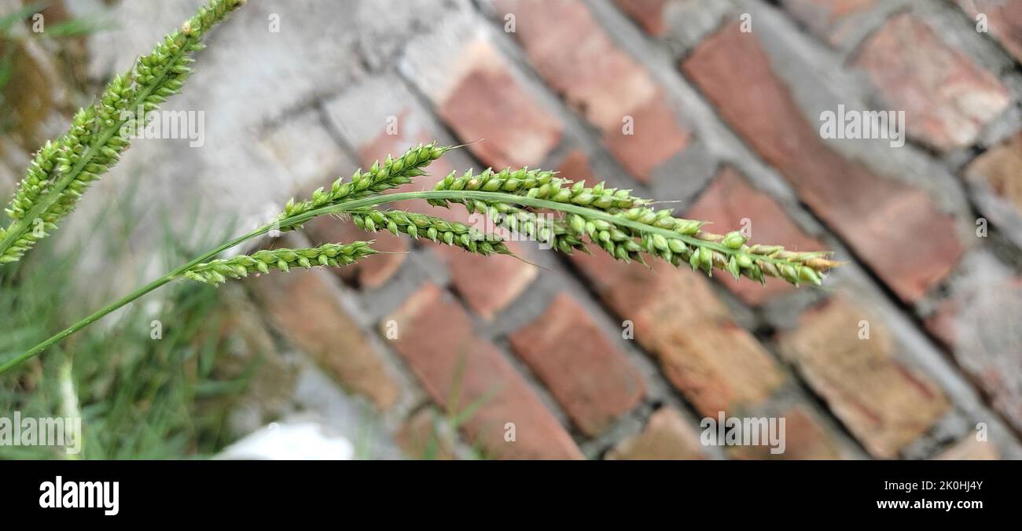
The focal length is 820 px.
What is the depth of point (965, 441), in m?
0.534
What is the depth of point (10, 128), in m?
0.599
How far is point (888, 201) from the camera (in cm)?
53.5
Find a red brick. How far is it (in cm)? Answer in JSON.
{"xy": [825, 167], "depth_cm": 54.0}
